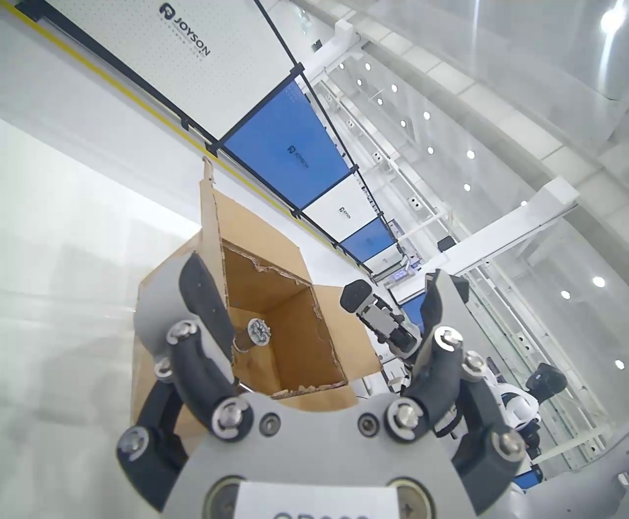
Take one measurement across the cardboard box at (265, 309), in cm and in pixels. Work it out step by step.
Physical size ≈ 39.6 cm
Opposite edges: (191, 238), (355, 395)
Size in the image = √((355 − 191)² + (395 − 238)²) = 227 px
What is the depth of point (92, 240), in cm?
34.5
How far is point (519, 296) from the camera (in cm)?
751.6
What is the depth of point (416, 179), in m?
8.851
